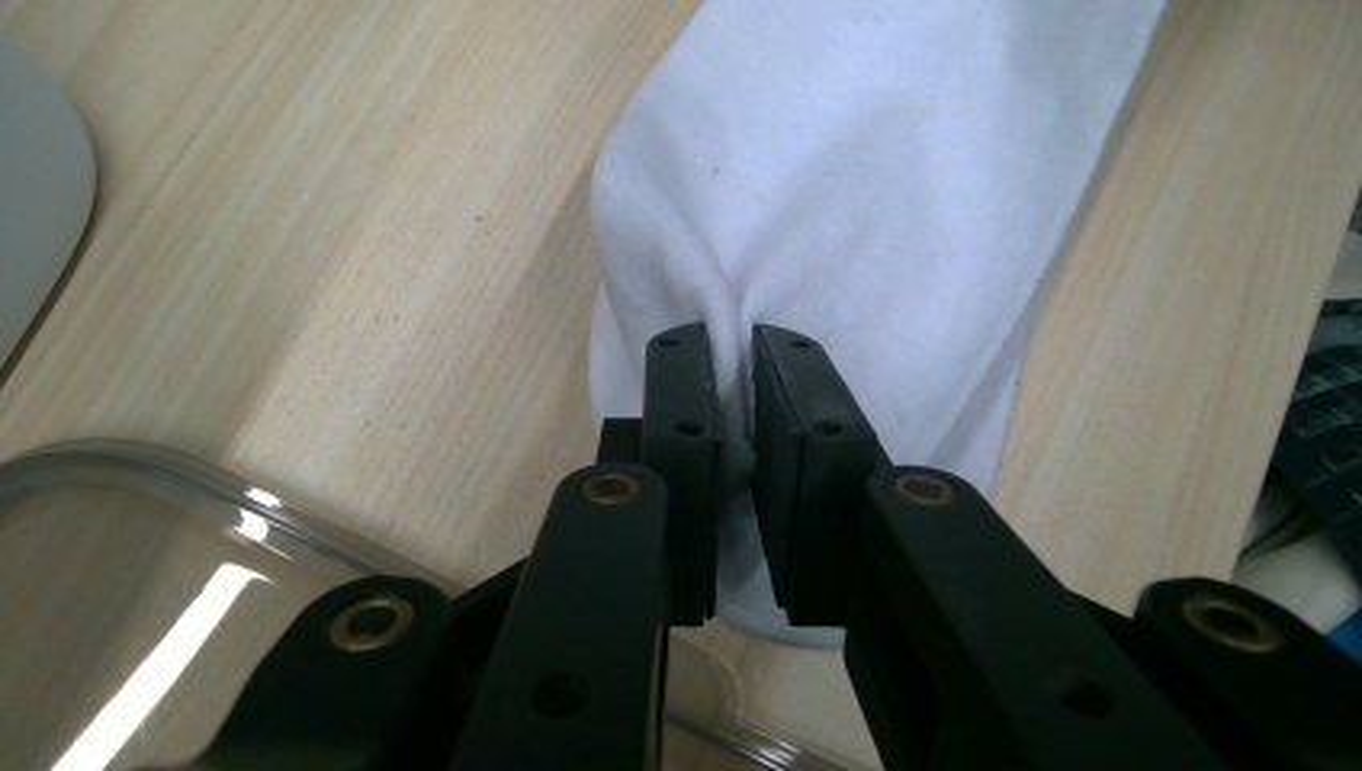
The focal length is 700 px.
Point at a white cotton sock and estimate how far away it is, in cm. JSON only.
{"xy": [849, 162], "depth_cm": 12.7}
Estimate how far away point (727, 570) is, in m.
0.107
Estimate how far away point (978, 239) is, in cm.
13.1
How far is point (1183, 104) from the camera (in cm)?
15.2
